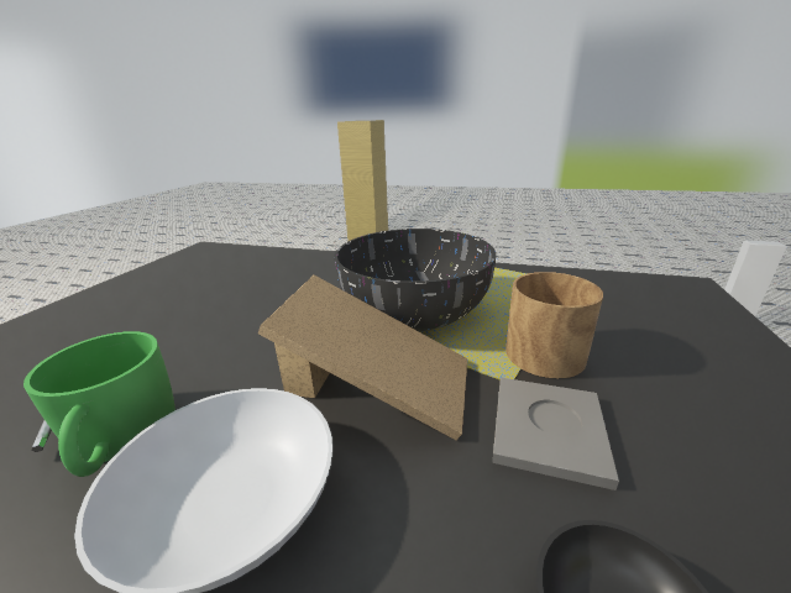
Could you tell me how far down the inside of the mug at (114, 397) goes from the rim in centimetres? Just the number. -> 7
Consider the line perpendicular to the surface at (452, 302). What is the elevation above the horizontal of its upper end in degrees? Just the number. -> 11
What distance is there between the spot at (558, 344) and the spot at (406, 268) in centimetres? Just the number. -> 27
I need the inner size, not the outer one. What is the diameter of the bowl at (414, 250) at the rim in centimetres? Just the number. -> 20
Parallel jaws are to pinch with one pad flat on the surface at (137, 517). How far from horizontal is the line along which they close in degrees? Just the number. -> 53
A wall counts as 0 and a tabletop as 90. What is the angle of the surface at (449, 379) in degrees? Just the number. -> 62
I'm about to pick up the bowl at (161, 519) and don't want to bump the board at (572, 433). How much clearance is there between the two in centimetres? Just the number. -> 13
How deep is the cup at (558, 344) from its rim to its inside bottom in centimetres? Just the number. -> 7
